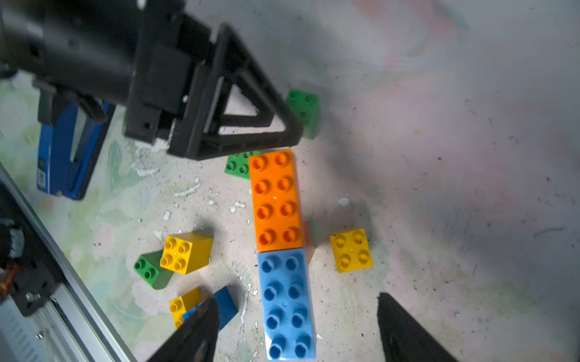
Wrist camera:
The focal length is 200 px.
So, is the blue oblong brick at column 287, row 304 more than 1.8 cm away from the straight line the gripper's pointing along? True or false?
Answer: True.
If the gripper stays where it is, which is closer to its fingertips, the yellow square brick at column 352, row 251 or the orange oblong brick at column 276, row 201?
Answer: The orange oblong brick.
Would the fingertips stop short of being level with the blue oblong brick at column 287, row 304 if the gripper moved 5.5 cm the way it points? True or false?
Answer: False.
